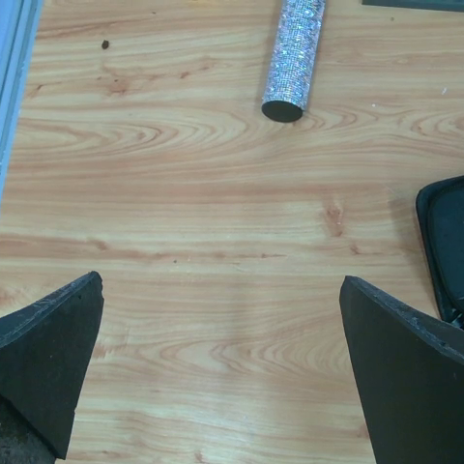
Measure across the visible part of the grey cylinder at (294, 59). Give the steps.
Actual span ~ 3.7 cm
Edge pixels: (272, 55), (313, 63)
Span in the image = sqrt((313 - 272)**2 + (63 - 55)**2) = 42 px
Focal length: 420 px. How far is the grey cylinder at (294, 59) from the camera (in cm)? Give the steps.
Depth = focal length * actual span / span in the image = 420 * 3.7 / 42 = 37.0 cm
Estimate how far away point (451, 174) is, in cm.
35.7
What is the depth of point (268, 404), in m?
0.326
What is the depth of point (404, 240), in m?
0.347
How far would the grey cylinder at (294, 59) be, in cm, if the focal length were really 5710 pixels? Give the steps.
Depth = focal length * actual span / span in the image = 5710 * 3.7 / 42 = 503.0 cm
